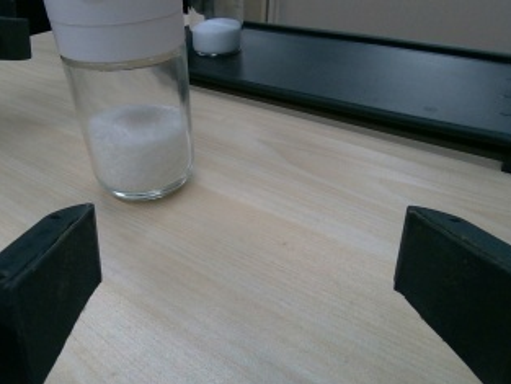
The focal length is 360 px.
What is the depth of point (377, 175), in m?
0.22
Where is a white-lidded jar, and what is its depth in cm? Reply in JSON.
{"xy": [118, 36], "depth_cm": 14.2}
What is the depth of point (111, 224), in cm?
19.2
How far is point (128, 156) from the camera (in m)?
0.18
